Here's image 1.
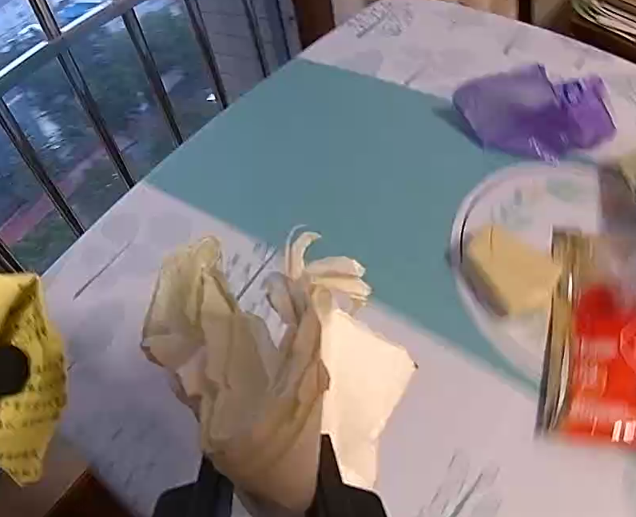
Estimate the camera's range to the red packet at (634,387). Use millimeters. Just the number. 240
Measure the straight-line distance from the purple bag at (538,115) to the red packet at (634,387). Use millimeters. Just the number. 211
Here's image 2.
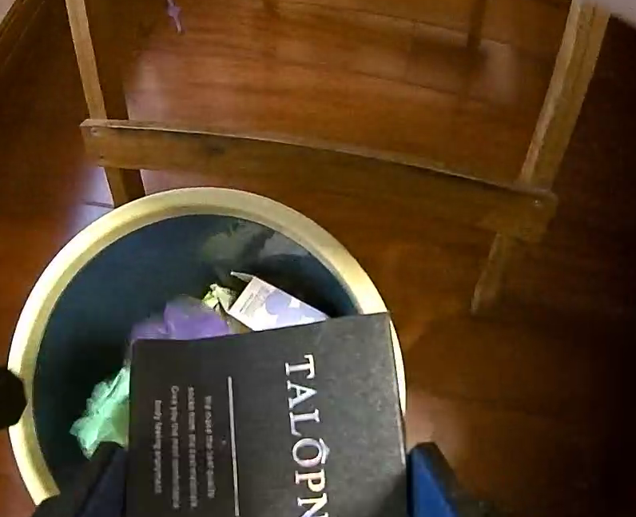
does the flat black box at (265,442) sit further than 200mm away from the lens nope
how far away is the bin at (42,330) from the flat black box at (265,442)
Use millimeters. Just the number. 228
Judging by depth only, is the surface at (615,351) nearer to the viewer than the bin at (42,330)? nope
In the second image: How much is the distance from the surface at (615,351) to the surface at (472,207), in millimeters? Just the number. 281
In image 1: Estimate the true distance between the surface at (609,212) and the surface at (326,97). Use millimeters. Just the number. 280
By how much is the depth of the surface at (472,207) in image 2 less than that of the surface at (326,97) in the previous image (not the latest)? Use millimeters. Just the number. 68
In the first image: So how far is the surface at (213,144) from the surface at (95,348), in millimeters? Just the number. 220
